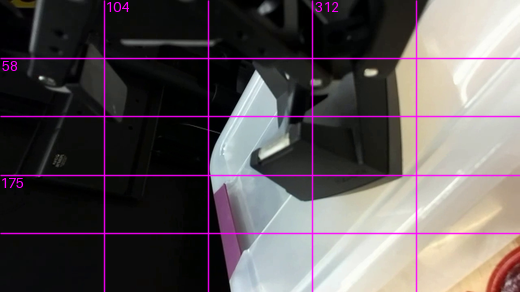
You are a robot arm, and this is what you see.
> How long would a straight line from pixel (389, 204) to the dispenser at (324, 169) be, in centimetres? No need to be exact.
4cm.
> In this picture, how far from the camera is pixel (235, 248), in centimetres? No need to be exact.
28cm.
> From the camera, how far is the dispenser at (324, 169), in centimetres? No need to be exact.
15cm.
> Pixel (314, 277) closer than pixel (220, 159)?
Yes.
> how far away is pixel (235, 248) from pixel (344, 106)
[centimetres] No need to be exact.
19cm.
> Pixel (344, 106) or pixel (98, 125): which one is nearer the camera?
Pixel (344, 106).
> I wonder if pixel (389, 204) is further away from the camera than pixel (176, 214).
No.
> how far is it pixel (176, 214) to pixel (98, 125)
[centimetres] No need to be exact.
24cm.
